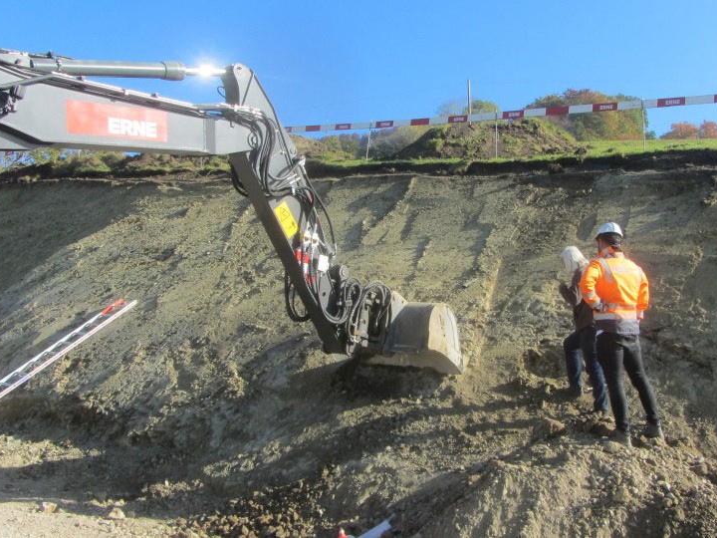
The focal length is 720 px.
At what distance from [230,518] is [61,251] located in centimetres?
988

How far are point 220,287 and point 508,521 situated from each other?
7465mm

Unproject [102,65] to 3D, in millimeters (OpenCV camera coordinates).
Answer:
(-1842, -1467, 5307)

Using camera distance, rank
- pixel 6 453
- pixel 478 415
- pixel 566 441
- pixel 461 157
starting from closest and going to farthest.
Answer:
pixel 566 441
pixel 478 415
pixel 6 453
pixel 461 157

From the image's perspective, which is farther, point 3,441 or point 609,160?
point 609,160

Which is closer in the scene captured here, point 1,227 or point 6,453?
point 6,453

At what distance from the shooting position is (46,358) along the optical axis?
10558mm

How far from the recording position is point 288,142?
6.77 m

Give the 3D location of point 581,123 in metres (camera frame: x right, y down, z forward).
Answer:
(9.68, -6.35, 30.82)

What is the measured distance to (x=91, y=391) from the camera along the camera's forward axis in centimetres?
939

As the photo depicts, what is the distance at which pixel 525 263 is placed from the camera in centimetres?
969

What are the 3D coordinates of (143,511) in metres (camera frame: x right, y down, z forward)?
(-1.97, 2.23, 6.75)

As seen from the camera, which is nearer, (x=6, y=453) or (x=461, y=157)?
(x=6, y=453)

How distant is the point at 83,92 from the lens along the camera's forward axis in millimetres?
5067

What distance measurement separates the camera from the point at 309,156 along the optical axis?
17.6 m

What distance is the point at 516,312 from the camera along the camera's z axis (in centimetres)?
860

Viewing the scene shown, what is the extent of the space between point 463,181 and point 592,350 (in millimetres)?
6472

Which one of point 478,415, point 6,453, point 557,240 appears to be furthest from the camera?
point 557,240

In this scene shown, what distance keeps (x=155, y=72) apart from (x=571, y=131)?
27.5 m

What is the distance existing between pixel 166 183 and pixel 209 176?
929 millimetres

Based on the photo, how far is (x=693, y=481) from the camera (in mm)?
4790

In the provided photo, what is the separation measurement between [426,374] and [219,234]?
22.2 ft

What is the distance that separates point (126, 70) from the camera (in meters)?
5.43
